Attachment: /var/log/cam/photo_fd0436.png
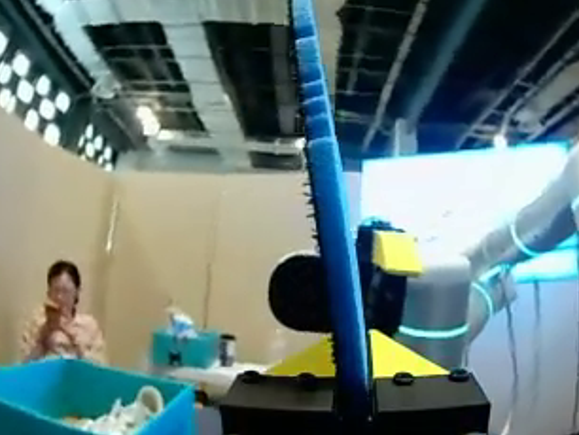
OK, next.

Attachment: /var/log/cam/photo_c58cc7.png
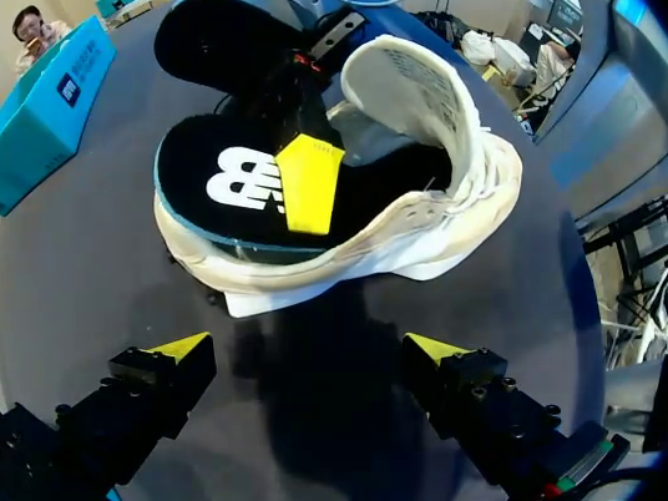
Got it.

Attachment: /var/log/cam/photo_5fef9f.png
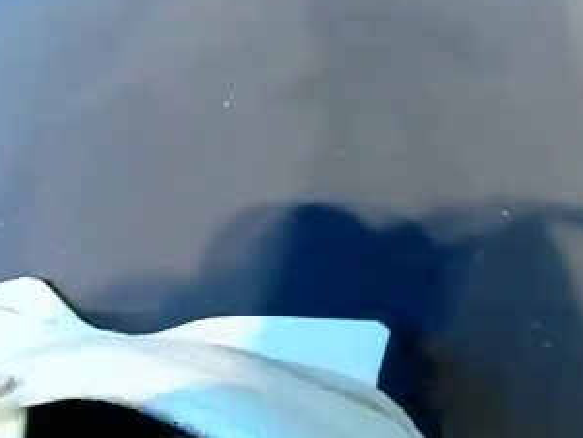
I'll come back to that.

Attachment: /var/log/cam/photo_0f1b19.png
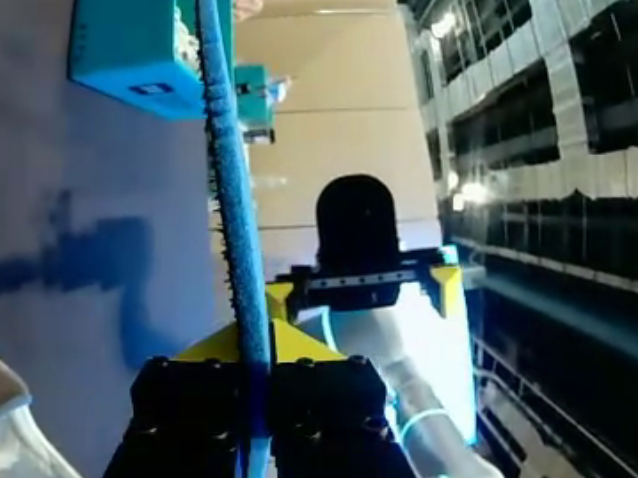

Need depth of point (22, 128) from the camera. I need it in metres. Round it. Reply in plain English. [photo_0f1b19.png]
Along the camera's viewing axis, point (22, 128) is 0.3 m out.
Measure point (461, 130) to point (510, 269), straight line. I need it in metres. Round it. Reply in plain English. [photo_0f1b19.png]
The distance of point (461, 130) from point (510, 269) is about 2.6 m.
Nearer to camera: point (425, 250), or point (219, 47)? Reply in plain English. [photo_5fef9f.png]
Between point (425, 250) and point (219, 47), the one that comes first in depth is point (425, 250).
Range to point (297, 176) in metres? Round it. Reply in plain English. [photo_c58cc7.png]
By my estimate, point (297, 176) is 0.1 m from the camera.
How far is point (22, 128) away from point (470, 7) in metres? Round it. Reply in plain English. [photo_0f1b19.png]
The distance from point (22, 128) to point (470, 7) is 6.7 m.
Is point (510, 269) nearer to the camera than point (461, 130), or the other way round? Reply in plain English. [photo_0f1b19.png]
Between point (461, 130) and point (510, 269), the one more in the foreground is point (510, 269).
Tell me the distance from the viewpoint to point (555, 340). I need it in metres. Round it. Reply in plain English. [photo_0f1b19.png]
The distance between the camera and point (555, 340) comes out to 4.2 m.
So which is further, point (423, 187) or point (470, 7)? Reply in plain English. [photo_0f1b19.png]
Checking point (423, 187) against point (470, 7), the farther from the camera turns out to be point (470, 7).
